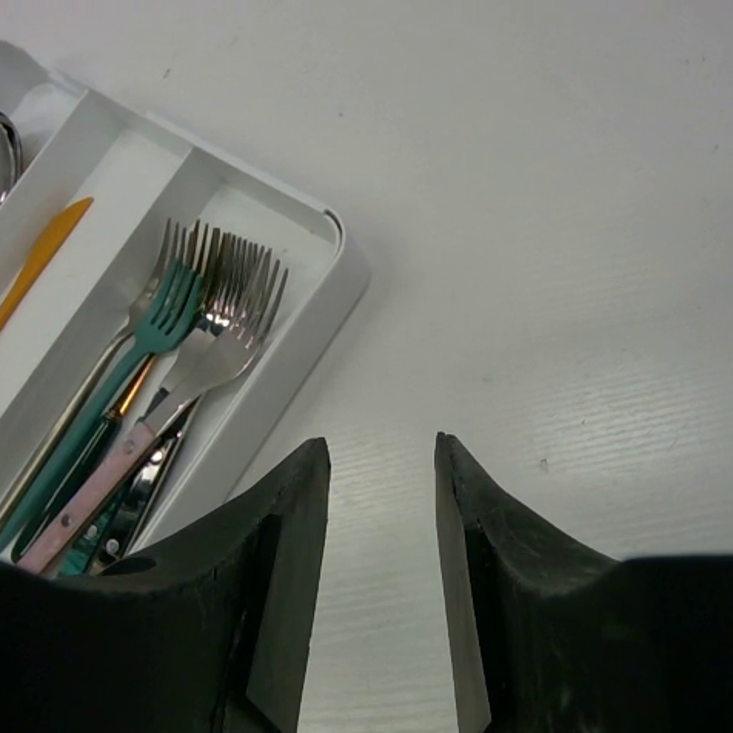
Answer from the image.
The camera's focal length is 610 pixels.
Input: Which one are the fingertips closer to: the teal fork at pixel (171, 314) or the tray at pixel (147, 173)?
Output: The teal fork
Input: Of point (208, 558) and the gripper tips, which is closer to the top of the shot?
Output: The gripper tips
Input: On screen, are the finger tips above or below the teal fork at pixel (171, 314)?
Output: Below
